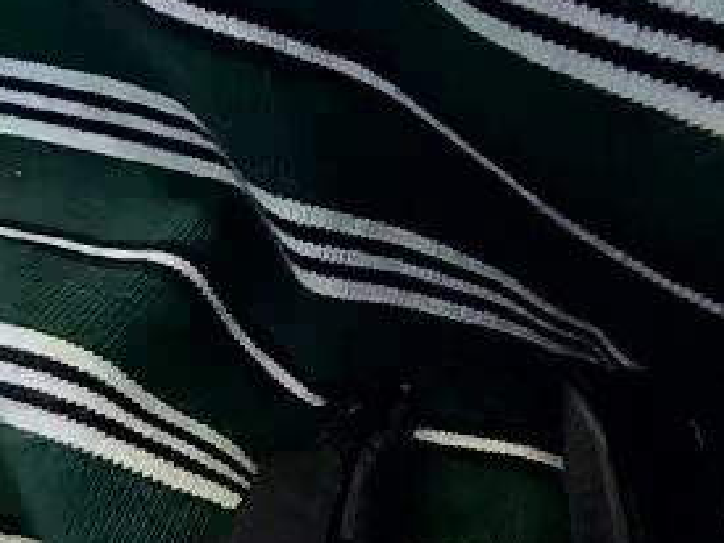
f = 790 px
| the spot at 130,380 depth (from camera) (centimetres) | 9.4 |
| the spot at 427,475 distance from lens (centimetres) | 9.1 |
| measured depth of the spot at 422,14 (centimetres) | 8.3 |
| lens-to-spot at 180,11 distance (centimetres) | 10.0 |
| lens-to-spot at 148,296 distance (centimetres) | 9.8 |
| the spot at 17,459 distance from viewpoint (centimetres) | 9.3 |
